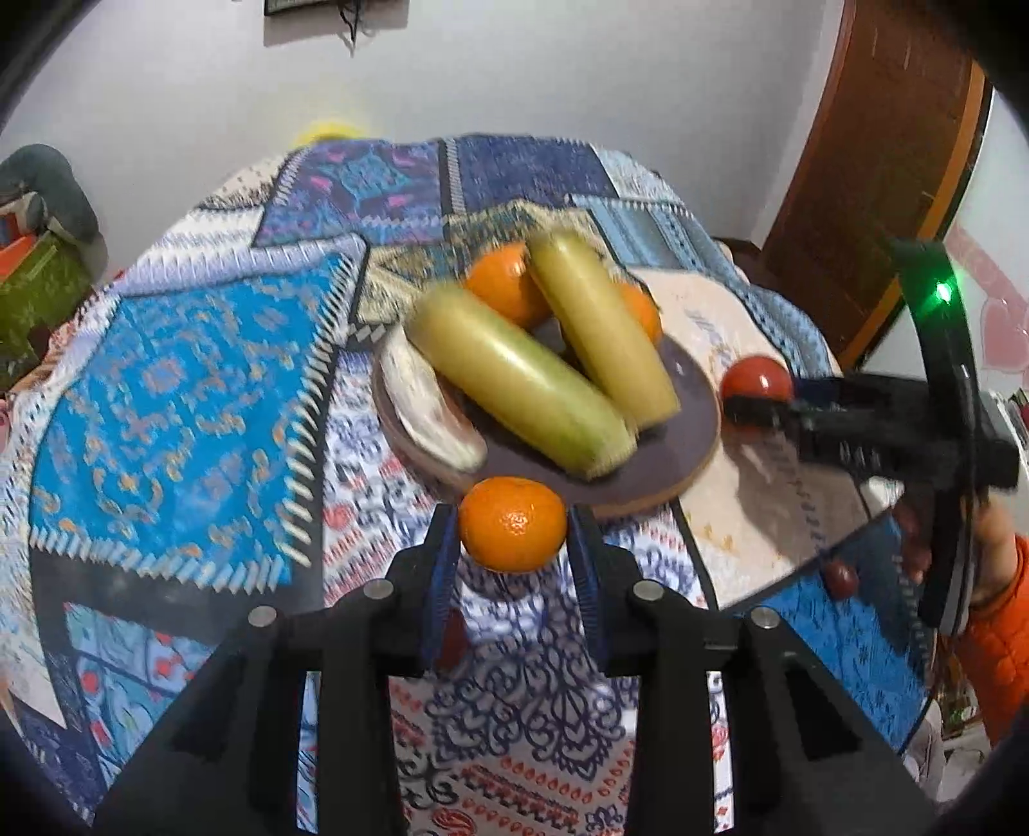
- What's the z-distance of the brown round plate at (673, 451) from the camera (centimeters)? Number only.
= 18.8
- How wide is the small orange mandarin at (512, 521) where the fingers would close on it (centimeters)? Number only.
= 3.0
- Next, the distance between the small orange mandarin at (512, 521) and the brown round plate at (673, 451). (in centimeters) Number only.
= 11.7
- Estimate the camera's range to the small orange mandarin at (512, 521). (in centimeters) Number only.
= 10.3
